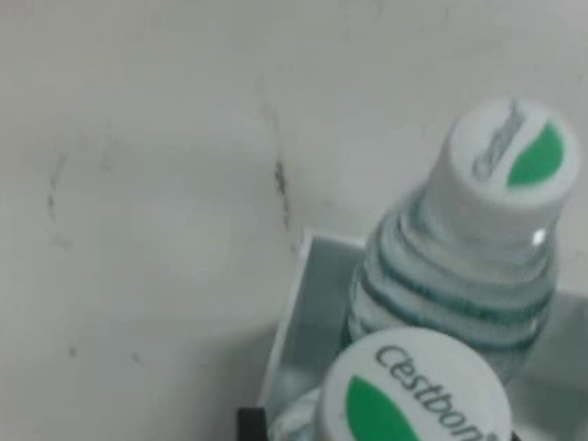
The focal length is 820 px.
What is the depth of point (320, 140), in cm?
44.3
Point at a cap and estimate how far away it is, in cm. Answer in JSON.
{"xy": [504, 174], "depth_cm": 19.5}
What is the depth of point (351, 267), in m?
0.328
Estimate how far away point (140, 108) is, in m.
0.458
